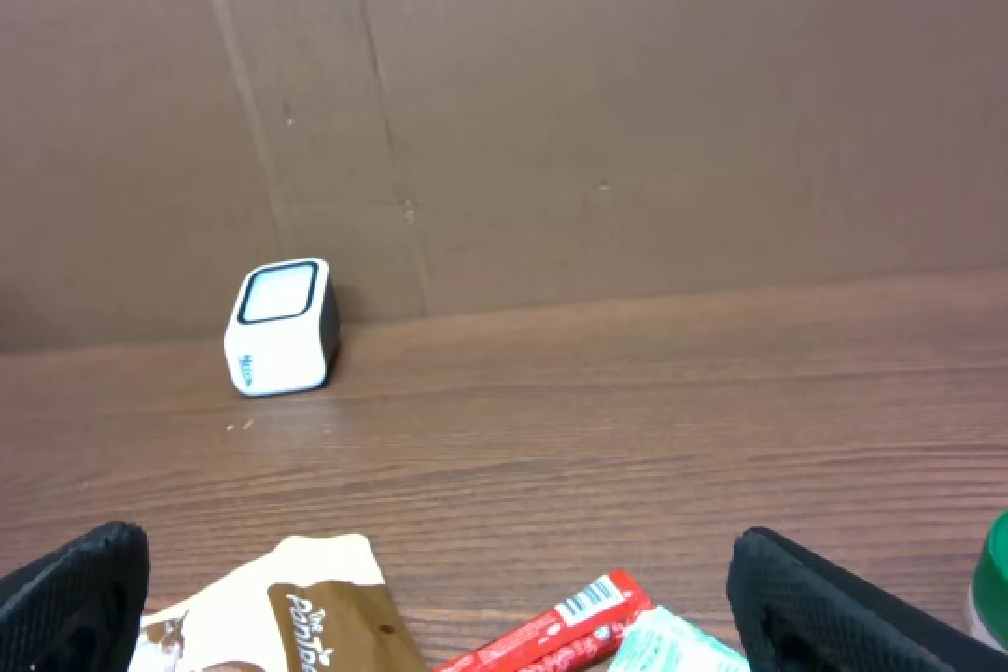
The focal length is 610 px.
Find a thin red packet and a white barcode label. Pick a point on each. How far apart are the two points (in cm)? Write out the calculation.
Thin red packet: at (574, 633), depth: about 27.4 cm
White barcode label: at (600, 596), depth: about 29.0 cm
Gap across the image: about 1.9 cm
Depth gap = 29.0 - 27.4 = 1.6 cm
Total distance = sqrt(gap across the image^2 + depth gap^2) = sqrt(1.9^2 + 1.6^2) = 2.5 cm
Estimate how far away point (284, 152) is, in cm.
61.9
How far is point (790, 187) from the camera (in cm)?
53.7
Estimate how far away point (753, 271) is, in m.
0.577
